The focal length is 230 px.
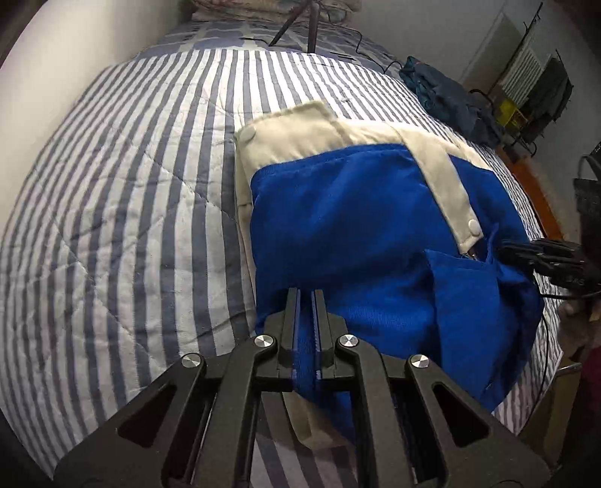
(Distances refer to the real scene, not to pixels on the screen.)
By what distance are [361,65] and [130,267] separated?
0.706 m

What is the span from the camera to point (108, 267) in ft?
0.387

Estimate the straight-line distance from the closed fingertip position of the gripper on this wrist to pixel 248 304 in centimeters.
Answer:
3.3

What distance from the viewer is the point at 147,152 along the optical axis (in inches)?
6.84

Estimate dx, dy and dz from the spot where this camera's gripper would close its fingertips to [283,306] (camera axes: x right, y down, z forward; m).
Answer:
(-0.008, -0.002, -0.019)

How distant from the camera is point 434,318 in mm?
98

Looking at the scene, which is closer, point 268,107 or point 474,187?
point 474,187

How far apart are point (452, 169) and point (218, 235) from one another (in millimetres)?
194

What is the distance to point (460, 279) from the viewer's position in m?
0.109

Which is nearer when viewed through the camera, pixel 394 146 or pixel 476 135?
pixel 394 146

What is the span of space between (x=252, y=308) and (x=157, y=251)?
0.250 ft

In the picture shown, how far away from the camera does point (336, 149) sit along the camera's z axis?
148 millimetres

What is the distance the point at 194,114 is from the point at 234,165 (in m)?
0.104

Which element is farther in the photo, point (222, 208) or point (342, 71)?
point (342, 71)

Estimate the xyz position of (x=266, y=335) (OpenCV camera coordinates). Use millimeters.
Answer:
(-13, 35, 79)

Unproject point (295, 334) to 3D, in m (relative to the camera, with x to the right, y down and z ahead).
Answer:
(-0.002, 0.035, 0.081)

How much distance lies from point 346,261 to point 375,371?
0.193 feet

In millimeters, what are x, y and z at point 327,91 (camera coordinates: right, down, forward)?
(42, -236, 310)

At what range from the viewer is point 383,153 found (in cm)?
13.9

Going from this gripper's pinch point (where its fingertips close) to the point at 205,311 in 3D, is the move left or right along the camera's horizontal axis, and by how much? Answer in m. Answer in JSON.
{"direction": "left", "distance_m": 0.058}

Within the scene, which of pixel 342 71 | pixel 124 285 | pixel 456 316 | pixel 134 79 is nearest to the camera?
pixel 456 316

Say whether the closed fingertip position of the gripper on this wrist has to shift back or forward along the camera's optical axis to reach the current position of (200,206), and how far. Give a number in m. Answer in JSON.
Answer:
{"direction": "forward", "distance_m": 0.029}

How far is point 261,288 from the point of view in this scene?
0.113 metres

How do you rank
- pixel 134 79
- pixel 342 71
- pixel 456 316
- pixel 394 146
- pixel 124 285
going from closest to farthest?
1. pixel 456 316
2. pixel 124 285
3. pixel 394 146
4. pixel 134 79
5. pixel 342 71

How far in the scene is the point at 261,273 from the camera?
11.3 cm

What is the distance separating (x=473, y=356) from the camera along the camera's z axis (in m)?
0.084

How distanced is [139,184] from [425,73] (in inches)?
24.96
